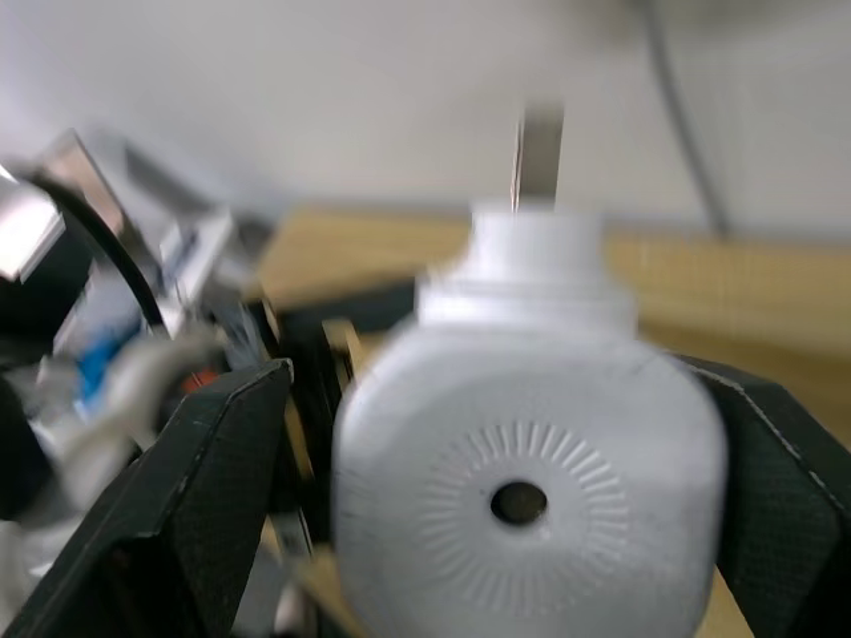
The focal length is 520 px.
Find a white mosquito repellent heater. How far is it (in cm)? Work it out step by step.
Position in the image: (527, 491)
Edge pixels: (338, 422), (720, 422)
Size in pixels = 720 - 338 = 382 px
Physical size ≈ 5.4 cm
Distance = focal length * physical size / size in pixels = 520 * 5.4 / 382 = 7.4 cm
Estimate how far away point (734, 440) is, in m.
0.076
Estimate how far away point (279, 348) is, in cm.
13.6
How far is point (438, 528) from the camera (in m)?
0.078
